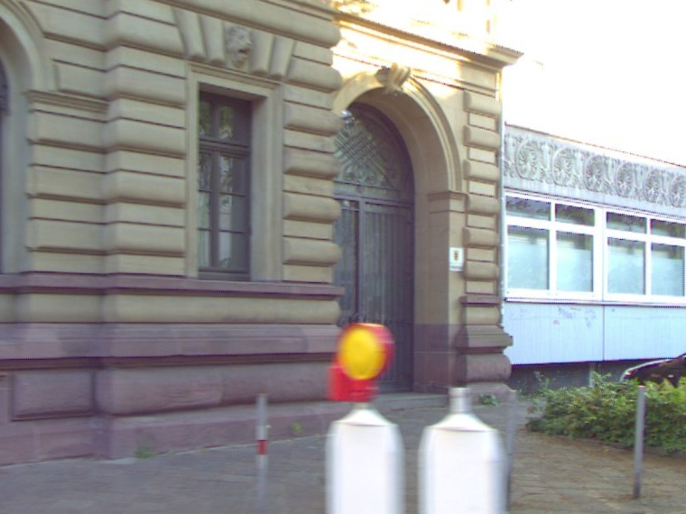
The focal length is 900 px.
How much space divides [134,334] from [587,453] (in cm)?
511

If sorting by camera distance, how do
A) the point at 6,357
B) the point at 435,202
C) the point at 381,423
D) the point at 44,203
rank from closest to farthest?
the point at 6,357 < the point at 44,203 < the point at 381,423 < the point at 435,202

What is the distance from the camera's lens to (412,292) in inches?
596

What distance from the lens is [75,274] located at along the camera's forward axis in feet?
30.0

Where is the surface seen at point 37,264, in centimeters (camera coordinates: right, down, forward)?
(-314, 7, 895)

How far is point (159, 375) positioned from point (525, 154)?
950 centimetres

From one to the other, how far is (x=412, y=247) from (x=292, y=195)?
4.60 m

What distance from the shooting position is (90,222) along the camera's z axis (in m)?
9.37

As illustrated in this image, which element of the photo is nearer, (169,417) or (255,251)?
(169,417)

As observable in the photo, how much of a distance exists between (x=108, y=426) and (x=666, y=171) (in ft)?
49.7

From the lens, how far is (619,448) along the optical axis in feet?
34.9

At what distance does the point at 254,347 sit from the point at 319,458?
1.68 metres

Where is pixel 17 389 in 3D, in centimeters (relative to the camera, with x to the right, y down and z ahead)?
(-323, 125, 853)

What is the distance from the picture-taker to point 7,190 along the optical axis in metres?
9.14

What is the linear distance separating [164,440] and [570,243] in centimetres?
1070

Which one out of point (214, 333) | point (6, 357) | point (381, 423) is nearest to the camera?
point (6, 357)

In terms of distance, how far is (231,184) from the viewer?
11.6 m

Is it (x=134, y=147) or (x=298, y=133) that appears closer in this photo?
(x=134, y=147)

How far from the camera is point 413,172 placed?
15.2 metres

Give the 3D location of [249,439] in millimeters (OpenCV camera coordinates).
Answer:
(-1072, 1995, 10021)

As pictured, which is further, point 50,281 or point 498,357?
point 498,357

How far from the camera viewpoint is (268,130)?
1097cm

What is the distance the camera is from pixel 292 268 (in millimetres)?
11027
